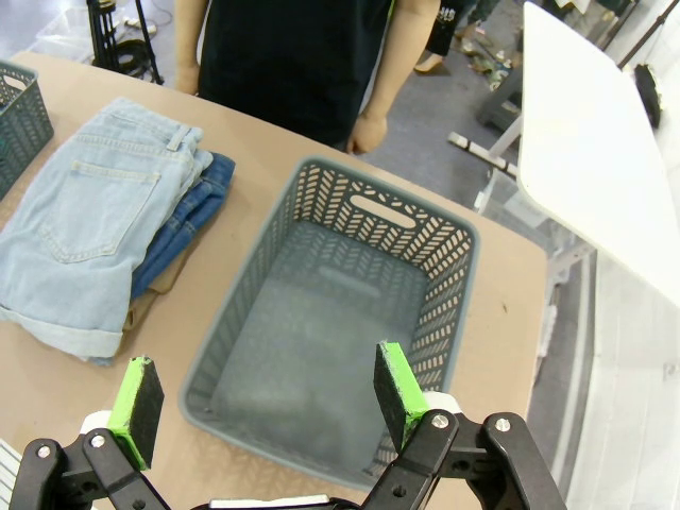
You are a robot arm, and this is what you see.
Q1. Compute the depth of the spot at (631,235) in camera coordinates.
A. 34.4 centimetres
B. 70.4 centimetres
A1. B. 70.4 centimetres

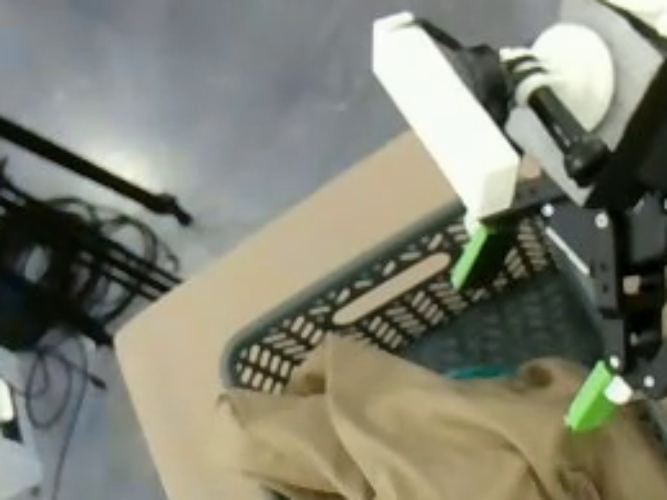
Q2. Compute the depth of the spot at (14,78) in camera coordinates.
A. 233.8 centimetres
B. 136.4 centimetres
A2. A. 233.8 centimetres

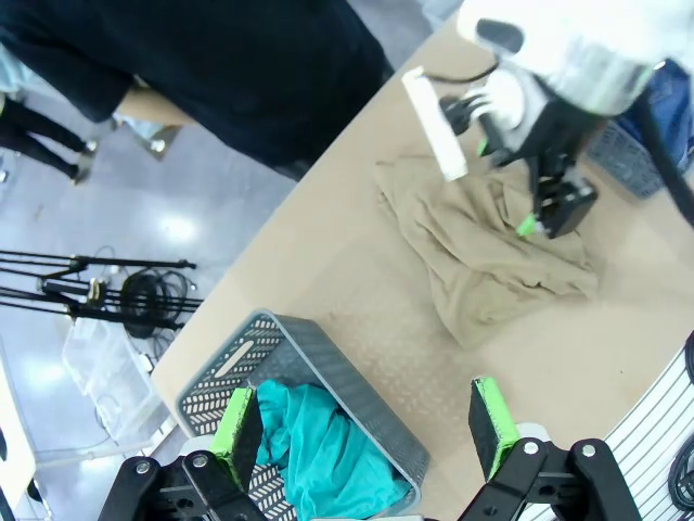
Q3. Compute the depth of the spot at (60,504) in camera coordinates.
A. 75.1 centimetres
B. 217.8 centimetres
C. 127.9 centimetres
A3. B. 217.8 centimetres

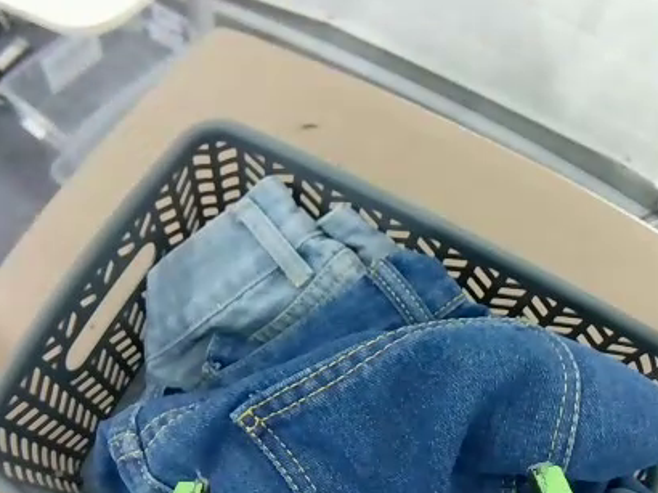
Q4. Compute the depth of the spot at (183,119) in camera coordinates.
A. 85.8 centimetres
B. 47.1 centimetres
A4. B. 47.1 centimetres

